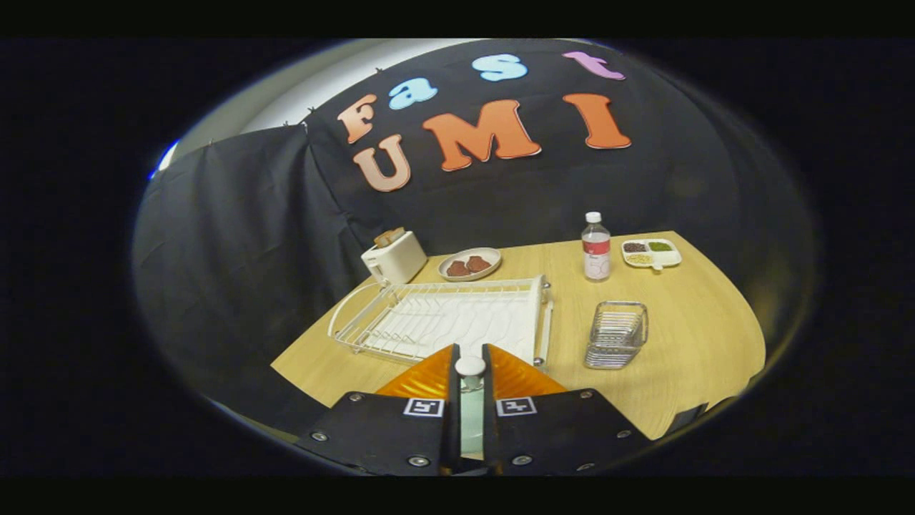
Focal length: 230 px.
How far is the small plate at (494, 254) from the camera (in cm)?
71.9
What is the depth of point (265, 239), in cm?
73.6
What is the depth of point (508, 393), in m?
0.082
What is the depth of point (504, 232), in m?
0.842
